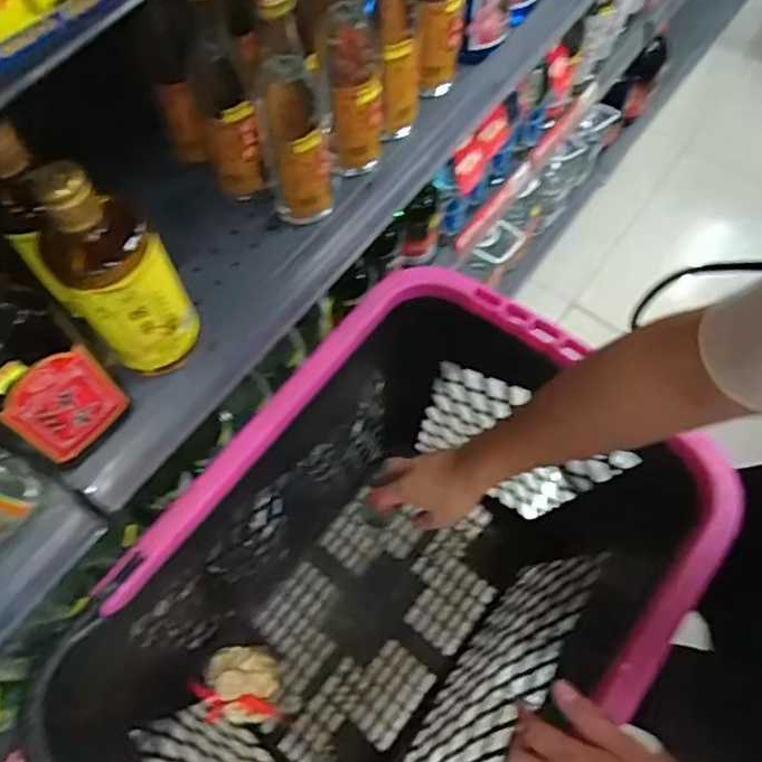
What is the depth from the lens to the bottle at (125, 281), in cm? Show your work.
Edge pixels: (31, 173), (185, 359)
Physical span parallel to the image plane: about 16.5 cm
Span in pixels = sqrt((185 - 31)^2 + (359 - 173)^2) = 241 px
Focal length: about 620 px
Distance from the camera = focal length * physical span / span in pixels = 620 * 16.5 / 241 = 42.4 cm
